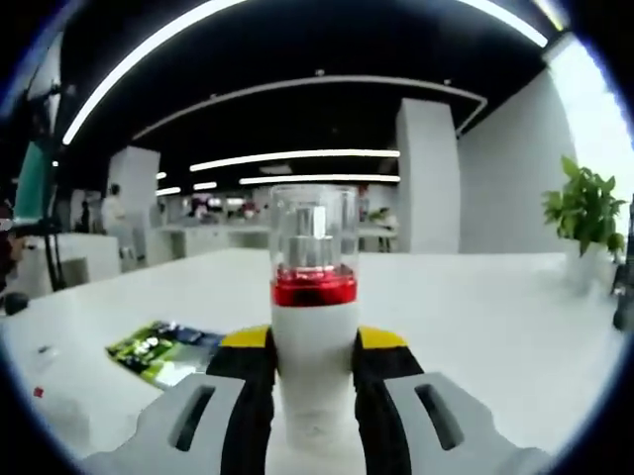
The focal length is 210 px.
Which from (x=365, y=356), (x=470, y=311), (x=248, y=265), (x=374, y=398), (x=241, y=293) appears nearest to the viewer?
(x=374, y=398)

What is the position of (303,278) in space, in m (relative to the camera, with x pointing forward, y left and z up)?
(0.086, 0.005, -0.017)

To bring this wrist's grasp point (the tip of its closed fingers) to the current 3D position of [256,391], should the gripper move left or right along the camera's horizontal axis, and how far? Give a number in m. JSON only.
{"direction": "left", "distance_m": 0.032}

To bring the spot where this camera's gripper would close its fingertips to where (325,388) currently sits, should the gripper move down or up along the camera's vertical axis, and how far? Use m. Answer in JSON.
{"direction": "down", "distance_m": 0.019}

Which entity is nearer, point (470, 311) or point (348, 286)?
point (348, 286)

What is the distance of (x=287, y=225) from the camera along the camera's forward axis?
88mm

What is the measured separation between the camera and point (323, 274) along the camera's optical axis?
0.284 feet

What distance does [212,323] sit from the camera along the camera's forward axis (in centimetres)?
27.8

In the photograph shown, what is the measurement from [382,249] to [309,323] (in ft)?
7.575

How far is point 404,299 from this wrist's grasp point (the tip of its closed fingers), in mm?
317

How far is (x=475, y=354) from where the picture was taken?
17.2 cm

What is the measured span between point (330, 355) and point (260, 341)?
33 mm

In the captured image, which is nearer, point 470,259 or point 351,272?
point 351,272

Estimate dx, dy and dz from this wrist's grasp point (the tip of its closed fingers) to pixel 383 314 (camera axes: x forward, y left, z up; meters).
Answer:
(0.197, -0.105, -0.076)

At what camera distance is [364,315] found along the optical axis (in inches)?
12.87

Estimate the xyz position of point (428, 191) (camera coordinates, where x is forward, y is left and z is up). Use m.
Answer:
(2.219, -1.354, 0.538)

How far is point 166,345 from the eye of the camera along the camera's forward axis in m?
0.194

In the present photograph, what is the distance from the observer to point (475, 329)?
0.752 feet

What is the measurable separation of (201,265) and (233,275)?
184 millimetres

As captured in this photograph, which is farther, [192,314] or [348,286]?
[192,314]

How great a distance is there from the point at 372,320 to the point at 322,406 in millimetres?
244

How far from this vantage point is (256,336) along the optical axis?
0.296 feet

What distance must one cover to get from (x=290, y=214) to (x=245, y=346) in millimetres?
63

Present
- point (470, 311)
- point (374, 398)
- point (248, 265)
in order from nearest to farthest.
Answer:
point (374, 398), point (470, 311), point (248, 265)

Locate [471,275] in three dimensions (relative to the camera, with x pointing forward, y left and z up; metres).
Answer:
(0.507, -0.477, -0.121)

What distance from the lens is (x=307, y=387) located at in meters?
0.083

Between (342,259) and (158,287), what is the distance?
0.504 metres
